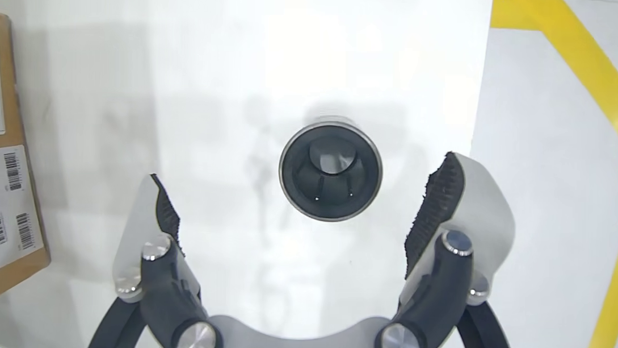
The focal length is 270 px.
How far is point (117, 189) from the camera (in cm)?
22.9
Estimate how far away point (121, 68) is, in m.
0.207
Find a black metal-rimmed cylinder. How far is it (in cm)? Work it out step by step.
Pixel: (330, 179)
Opposite edges: (295, 136), (366, 207)
Size in the image = √((366 - 295)² + (207 - 136)²) = 100 px
True size ≈ 4.9 cm
Depth = focal length × true size / size in the image = 270 × 4.9 / 100 = 13.2 cm
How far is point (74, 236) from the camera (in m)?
0.245
